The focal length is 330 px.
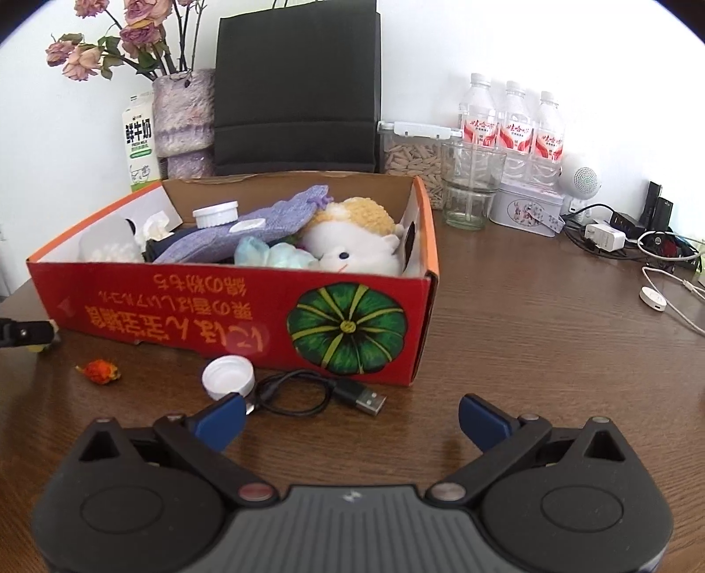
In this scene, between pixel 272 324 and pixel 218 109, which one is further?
pixel 218 109

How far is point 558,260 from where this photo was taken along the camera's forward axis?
0.34 metres

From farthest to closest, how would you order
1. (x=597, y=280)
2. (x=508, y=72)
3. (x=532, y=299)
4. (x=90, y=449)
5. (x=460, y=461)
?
(x=508, y=72) > (x=597, y=280) > (x=532, y=299) > (x=460, y=461) > (x=90, y=449)

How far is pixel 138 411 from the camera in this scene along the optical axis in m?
0.16

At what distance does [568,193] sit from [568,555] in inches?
23.11

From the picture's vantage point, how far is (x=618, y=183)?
1.457 ft

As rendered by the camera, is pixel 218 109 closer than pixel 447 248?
No

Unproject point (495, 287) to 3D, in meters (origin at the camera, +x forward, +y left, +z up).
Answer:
(0.279, -0.129, 0.028)

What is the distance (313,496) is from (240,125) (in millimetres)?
516

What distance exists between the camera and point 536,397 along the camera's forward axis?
0.17 metres

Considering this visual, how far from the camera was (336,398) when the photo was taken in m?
0.17

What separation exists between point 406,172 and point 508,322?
290 mm

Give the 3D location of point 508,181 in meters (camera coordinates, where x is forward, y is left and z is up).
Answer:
(0.407, -0.223, 0.198)

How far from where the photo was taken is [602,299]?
27.3 cm

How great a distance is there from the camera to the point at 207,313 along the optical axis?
16.8cm

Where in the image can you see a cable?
[309,390]

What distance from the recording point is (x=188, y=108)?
0.40 meters

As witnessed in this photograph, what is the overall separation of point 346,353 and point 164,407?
0.363 ft
